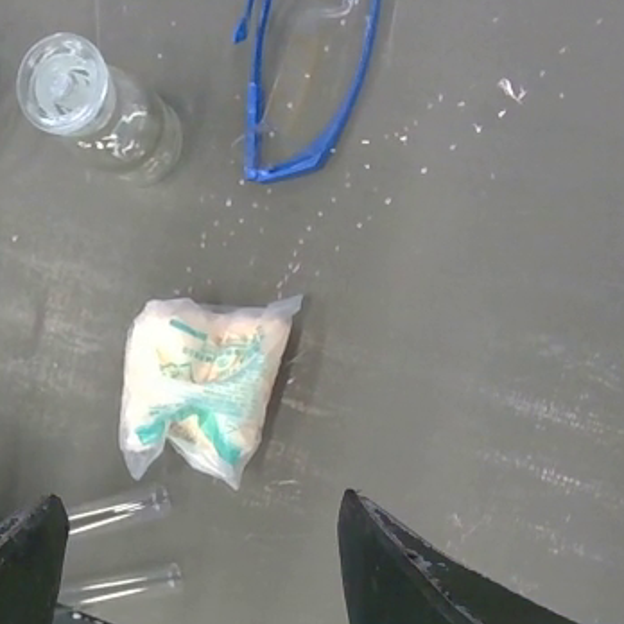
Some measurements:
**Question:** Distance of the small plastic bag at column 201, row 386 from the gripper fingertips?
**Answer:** approximately 0.177 meters

